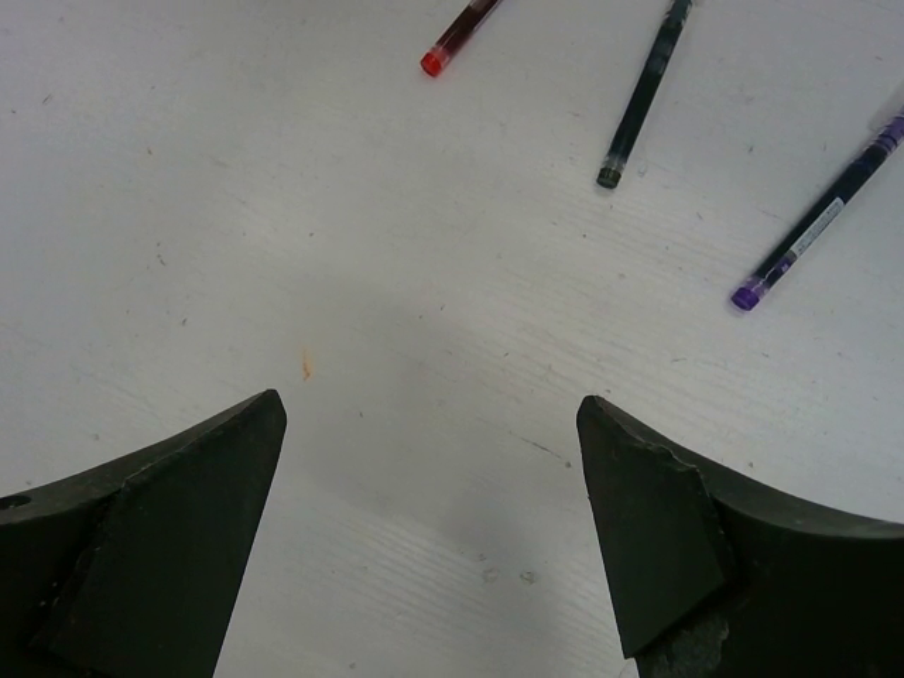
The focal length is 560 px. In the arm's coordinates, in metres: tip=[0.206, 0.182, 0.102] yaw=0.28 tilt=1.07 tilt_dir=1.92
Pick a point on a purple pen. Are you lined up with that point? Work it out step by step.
Purple pen: pixel (858, 173)
Spot straight below the gripper: (462, 423)
Error right in the image: about 0.164 m
Error up in the image: about 0.103 m
Image right, in the arm's axes = (cos(yaw), sin(yaw)) = (cos(0.28), sin(0.28)) = (0.961, 0.276)
Image up, in the arm's axes = (-sin(yaw), cos(yaw)) = (-0.276, 0.961)
Move = error right * image right + error up * image up = 0.164 * (0.961, 0.276) + 0.103 * (-0.276, 0.961) = (0.129, 0.144) m
New position = tip + move = (0.206, 0.182) + (0.129, 0.144) = (0.335, 0.326) m
Distance to move = sqrt(0.129^2 + 0.144^2) = 0.193 m
Lined up (within 0.02 m)? 0.193 >= 0.02, so no
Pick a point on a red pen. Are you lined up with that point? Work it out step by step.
Red pen: pixel (444, 50)
Spot straight below the gripper: (462, 423)
Error right in the image: about -0.008 m
Error up in the image: about 0.170 m
Image right, in the arm's axes = (cos(yaw), sin(yaw)) = (cos(0.28), sin(0.28)) = (0.961, 0.276)
Image up, in the arm's axes = (-sin(yaw), cos(yaw)) = (-0.276, 0.961)
Move = error right * image right + error up * image up = -0.008 * (0.961, 0.276) + 0.170 * (-0.276, 0.961) = (-0.055, 0.161) m
New position = tip + move = (0.206, 0.182) + (-0.055, 0.161) = (0.151, 0.343) m
Distance to move = sqrt((-0.055)^2 + 0.161^2) = 0.170 m
Lined up (within 0.02 m)? 0.170 >= 0.02, so no
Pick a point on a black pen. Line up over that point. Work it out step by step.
Black pen: pixel (673, 24)
Spot straight below the gripper: (462, 423)
Error right in the image: about 0.094 m
Error up in the image: about 0.175 m
Image right, in the arm's axes = (cos(yaw), sin(yaw)) = (cos(0.28), sin(0.28)) = (0.961, 0.276)
Image up, in the arm's axes = (-sin(yaw), cos(yaw)) = (-0.276, 0.961)
Move = error right * image right + error up * image up = 0.094 * (0.961, 0.276) + 0.175 * (-0.276, 0.961) = (0.042, 0.194) m
New position = tip + move = (0.206, 0.182) + (0.042, 0.194) = (0.248, 0.376) m
Distance to move = sqrt(0.042^2 + 0.194^2) = 0.198 m
Lined up before the move (within 0.02 m)? 0.198 >= 0.02, so no
